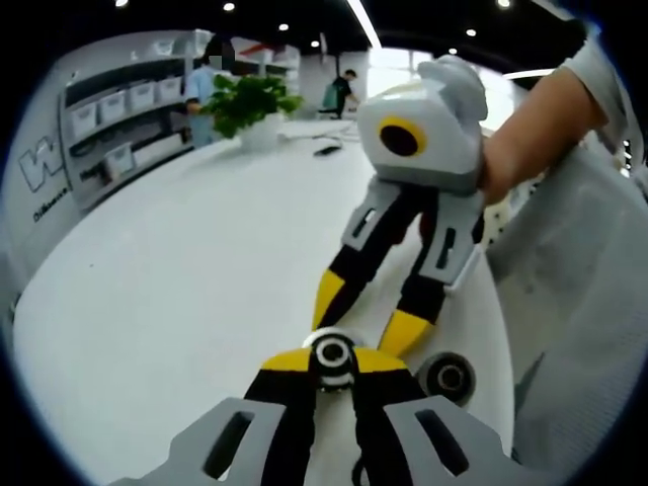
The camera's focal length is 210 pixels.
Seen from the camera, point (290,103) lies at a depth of 585 mm.
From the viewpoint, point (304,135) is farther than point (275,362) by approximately 778 mm.
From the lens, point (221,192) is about 378 mm away.
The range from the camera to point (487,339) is 133 mm.
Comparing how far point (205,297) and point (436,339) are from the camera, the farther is point (205,297).
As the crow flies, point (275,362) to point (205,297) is 132 mm.
